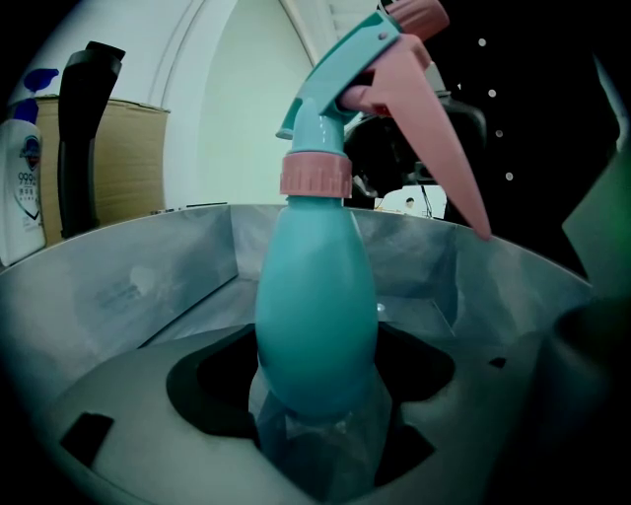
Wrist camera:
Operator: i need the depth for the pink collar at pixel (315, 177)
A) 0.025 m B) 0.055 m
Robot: B
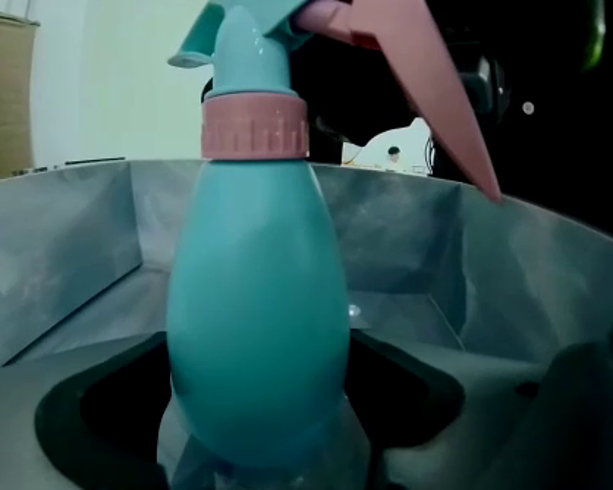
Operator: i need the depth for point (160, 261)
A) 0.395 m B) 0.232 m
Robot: B
